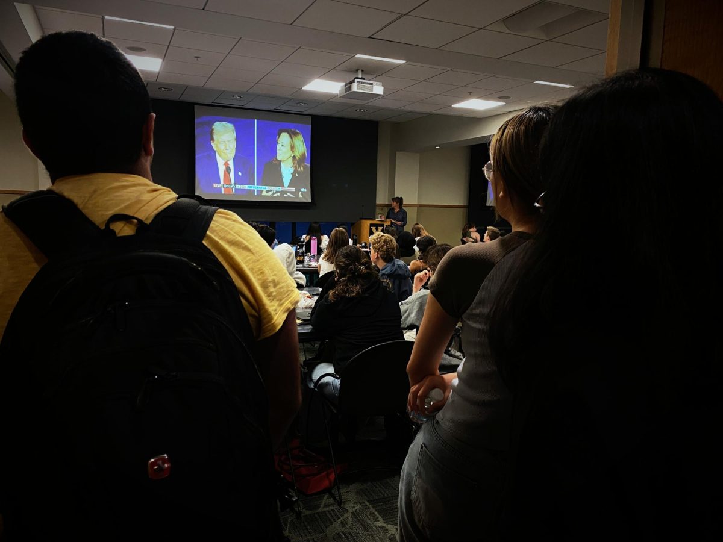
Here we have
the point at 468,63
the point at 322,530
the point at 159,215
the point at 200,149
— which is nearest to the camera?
the point at 159,215

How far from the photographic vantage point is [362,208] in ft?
34.7

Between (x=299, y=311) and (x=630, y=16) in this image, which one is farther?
(x=299, y=311)

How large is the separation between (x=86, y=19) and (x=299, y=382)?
5.03m

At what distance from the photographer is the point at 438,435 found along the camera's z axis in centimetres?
94

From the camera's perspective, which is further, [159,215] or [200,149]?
[200,149]

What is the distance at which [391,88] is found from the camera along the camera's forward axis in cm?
704

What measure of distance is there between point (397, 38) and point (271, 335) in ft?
15.1

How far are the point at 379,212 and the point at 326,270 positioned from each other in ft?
19.9

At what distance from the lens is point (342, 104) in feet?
27.8

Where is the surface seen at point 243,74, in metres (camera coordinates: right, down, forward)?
(-1.58, -2.63, 6.43)

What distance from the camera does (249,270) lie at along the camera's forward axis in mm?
823

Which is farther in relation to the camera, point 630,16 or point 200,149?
point 200,149

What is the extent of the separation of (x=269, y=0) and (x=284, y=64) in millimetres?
1992

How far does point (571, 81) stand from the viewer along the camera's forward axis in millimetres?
6141

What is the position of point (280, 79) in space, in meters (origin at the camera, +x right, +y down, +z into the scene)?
(-1.12, -2.66, 6.63)

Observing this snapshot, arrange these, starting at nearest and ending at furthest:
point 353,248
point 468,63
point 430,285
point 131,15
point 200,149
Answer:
point 430,285 → point 353,248 → point 131,15 → point 468,63 → point 200,149

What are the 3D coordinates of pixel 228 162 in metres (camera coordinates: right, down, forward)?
(-2.49, -2.03, 8.98)

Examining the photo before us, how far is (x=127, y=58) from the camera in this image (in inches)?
30.2

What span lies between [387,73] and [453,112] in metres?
2.78

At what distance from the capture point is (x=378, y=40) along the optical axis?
4801 mm

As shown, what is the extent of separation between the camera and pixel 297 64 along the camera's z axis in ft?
19.2

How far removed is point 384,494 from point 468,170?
10.1m
